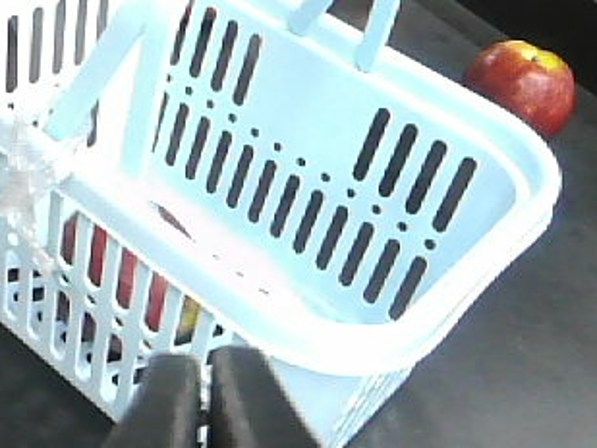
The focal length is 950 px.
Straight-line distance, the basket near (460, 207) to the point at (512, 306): 5.7 inches.
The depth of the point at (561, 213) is 27.2 inches.
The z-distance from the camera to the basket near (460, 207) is 18.8 inches.
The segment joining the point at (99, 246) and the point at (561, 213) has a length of 15.1 inches.
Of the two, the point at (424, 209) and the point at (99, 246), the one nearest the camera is the point at (99, 246).
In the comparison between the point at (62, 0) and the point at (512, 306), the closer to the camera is the point at (62, 0).
